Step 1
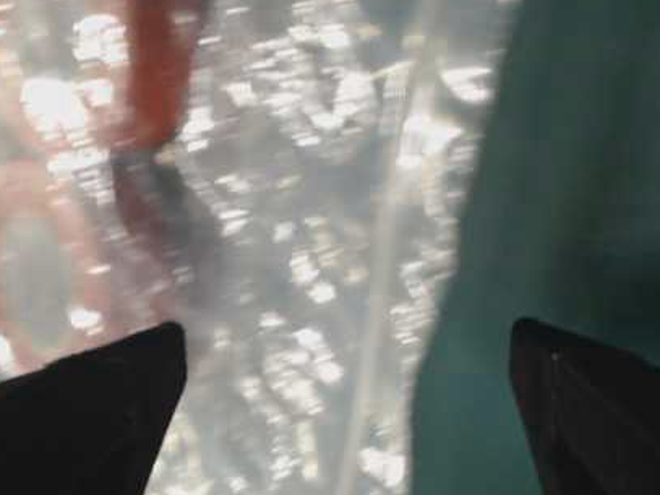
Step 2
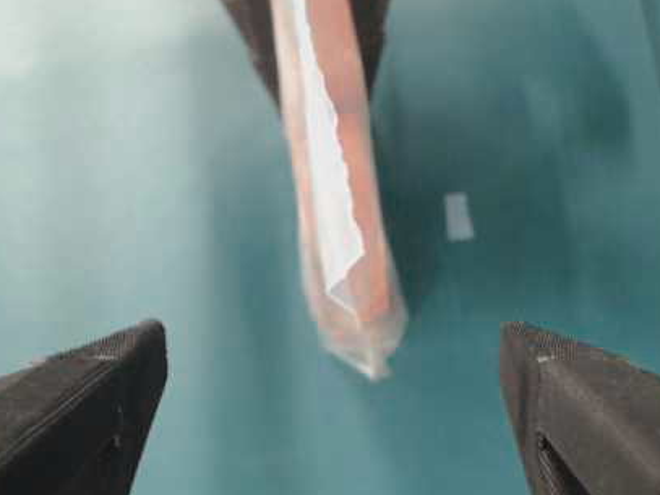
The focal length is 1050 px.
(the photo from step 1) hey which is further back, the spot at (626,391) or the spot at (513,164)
the spot at (513,164)
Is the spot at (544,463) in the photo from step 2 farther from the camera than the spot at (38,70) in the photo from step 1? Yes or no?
no
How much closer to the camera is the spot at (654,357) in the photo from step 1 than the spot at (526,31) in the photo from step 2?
27.0 centimeters
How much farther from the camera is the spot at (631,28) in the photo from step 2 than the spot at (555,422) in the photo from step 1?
29.4 centimeters
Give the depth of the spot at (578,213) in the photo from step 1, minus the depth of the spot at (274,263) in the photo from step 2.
-23.8 centimeters
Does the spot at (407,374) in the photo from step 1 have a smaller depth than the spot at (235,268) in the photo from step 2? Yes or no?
yes
